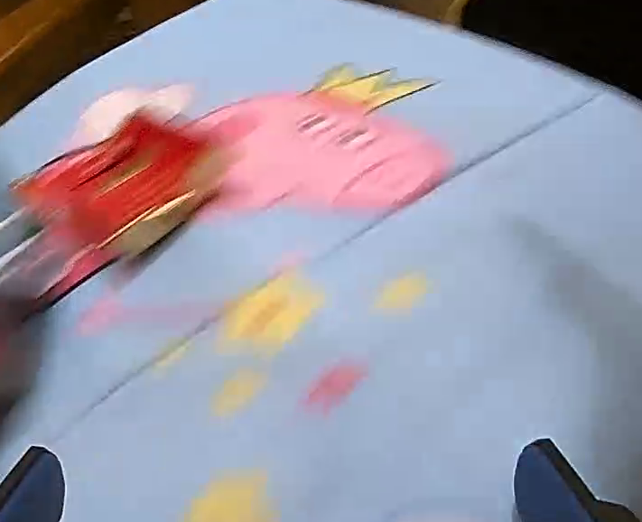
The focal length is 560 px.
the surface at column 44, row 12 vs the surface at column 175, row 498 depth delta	26.4 in.
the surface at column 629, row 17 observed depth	15.4 in.
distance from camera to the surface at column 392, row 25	11.8 in.
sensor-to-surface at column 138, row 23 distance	32.4 in.
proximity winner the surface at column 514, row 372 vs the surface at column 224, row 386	The surface at column 514, row 372.
